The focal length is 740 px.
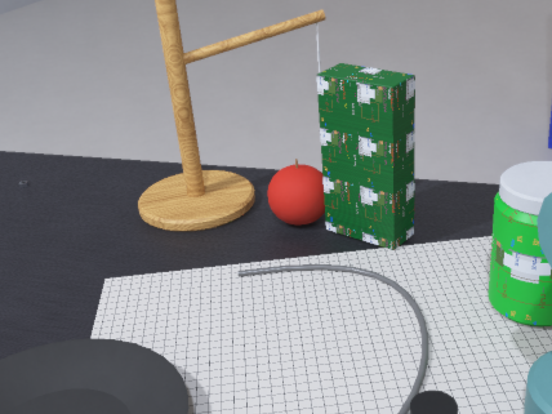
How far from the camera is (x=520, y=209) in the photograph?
549 mm

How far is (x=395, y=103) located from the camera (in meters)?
0.649

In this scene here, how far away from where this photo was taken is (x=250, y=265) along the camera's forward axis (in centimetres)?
71.4

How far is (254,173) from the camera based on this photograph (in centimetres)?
90.7

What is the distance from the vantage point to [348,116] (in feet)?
2.241

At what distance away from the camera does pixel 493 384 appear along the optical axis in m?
0.533

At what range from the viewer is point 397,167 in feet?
2.229

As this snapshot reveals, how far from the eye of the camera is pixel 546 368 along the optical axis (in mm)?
492

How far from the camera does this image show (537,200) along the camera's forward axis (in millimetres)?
538
